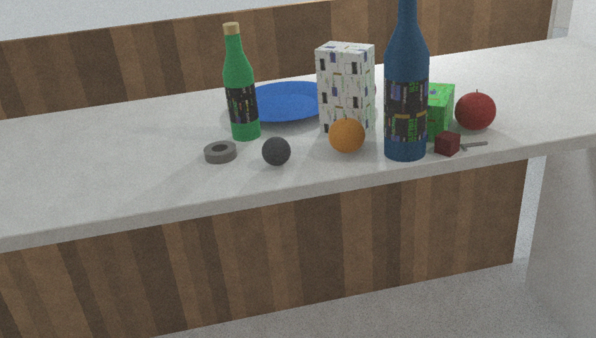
- From this vantage point, how far off is the ball @ <276, 151> (cm)? No need to be exact. Reply in plain English.
- The distance between the lens and the ball @ <276, 151> is 91 centimeters.
- Tell me the depth offset from point <70, 66> to point <287, 238>. Measure in cm. No need to be exact. Reply in plain English.
- Depth-wise, point <287, 238> exceeds point <70, 66> by 40 centimeters.
- Depth to the bottle @ <239, 87>, please. Measure in cm. No need to be exact. Reply in plain English.
- From the viewpoint of this photo, the bottle @ <239, 87> is 99 centimeters away.
- How far off is point <497, 92> from whoever took this picture (cm)? No need to be exact. Reply in plain English.
- Point <497, 92> appears at a camera distance of 116 centimeters.
- From this vantage point, how far off is the box @ <346, 83> (cm)? No need to be exact. Reply in plain English.
- The camera sees the box @ <346, 83> at a depth of 97 centimeters.
